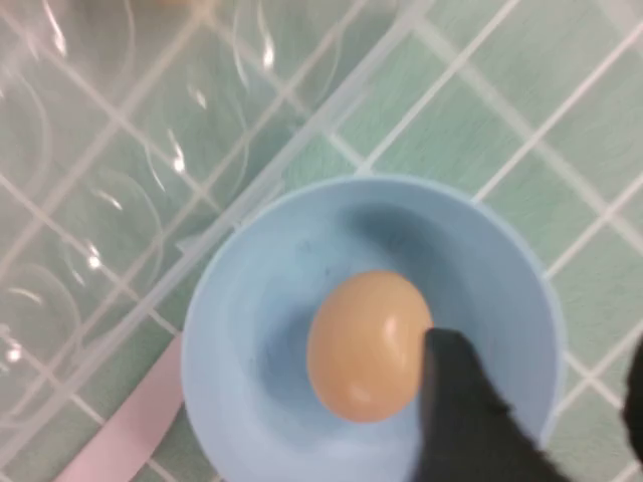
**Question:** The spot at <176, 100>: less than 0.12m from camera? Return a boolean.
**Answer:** false

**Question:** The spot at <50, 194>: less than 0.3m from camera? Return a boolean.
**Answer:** true

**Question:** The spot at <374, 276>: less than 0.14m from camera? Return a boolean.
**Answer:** false

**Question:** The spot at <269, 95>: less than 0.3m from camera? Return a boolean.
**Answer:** true

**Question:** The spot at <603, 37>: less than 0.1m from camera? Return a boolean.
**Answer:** false

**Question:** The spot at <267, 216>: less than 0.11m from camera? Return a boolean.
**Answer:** false

